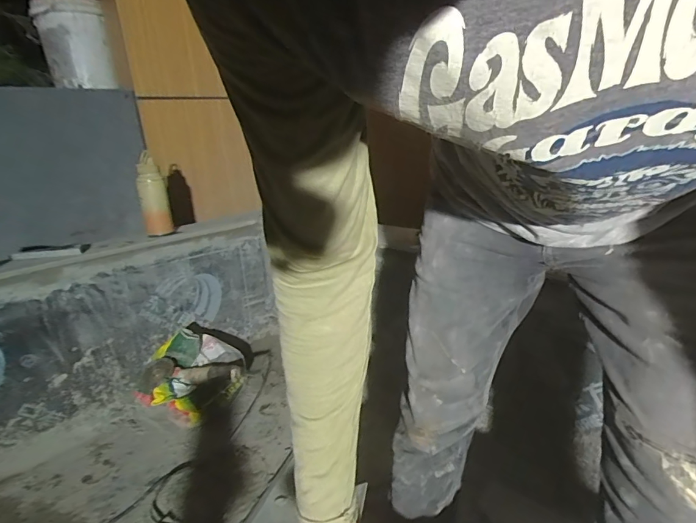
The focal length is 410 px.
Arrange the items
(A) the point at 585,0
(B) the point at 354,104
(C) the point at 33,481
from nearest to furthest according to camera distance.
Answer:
(A) the point at 585,0 < (B) the point at 354,104 < (C) the point at 33,481

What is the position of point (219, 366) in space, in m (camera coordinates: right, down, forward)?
(-0.422, 0.345, 1.340)

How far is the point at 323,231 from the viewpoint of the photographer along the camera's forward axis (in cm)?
31.1

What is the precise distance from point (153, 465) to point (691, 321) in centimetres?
132.7

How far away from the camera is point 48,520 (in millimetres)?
1044

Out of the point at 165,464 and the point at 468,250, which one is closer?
the point at 468,250

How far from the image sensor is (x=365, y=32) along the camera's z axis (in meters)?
0.18

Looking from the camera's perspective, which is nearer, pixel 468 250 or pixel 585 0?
pixel 585 0

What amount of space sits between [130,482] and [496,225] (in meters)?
1.23

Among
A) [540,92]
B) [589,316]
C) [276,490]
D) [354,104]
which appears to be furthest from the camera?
[276,490]

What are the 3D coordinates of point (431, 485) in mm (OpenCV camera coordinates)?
(128, 341, 619)

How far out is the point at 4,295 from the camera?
1.17m

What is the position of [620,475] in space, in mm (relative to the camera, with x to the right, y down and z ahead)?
(301, 235, 448)

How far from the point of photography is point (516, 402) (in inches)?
40.64

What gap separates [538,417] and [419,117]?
1036mm

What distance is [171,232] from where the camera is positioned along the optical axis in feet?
4.78

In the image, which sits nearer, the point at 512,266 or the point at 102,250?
the point at 512,266

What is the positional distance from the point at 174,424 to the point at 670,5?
1531mm

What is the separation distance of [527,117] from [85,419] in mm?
1626

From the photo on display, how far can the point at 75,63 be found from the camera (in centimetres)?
164.5

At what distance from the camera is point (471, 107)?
0.18m

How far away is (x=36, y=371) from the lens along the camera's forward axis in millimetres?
1256

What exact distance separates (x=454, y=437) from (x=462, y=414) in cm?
4.1
